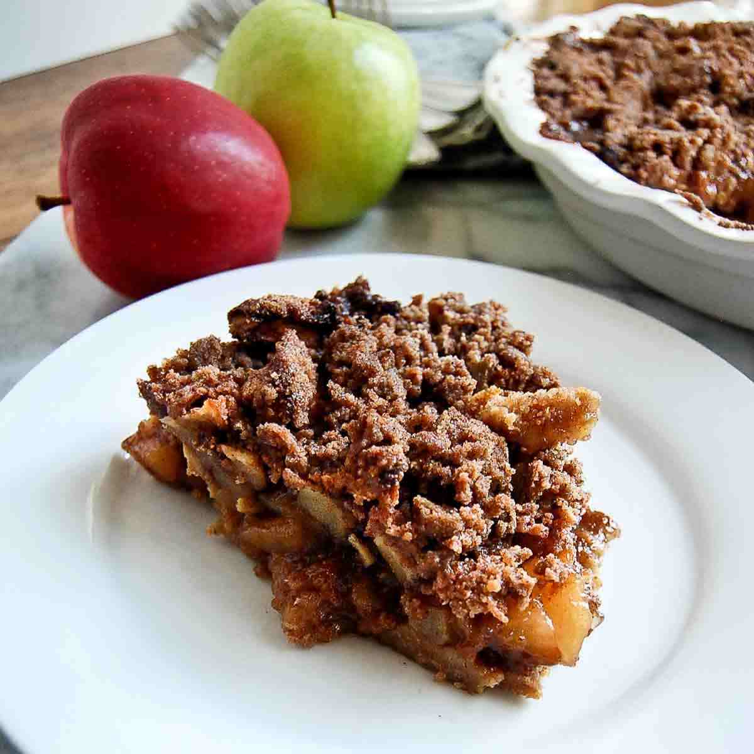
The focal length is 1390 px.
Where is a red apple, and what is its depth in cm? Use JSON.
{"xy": [167, 184], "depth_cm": 44.8}
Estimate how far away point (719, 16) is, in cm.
56.0
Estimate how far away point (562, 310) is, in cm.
44.6
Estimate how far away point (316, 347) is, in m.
0.391
